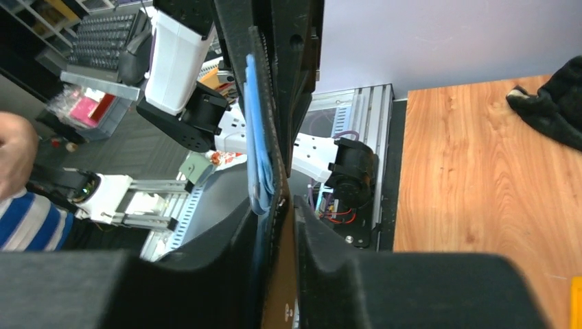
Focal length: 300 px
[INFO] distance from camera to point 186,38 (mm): 313
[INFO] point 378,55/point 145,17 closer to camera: point 145,17
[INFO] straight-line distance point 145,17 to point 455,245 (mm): 673
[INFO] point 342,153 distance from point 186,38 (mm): 283
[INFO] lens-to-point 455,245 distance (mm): 467
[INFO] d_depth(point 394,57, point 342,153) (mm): 171
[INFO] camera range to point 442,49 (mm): 607
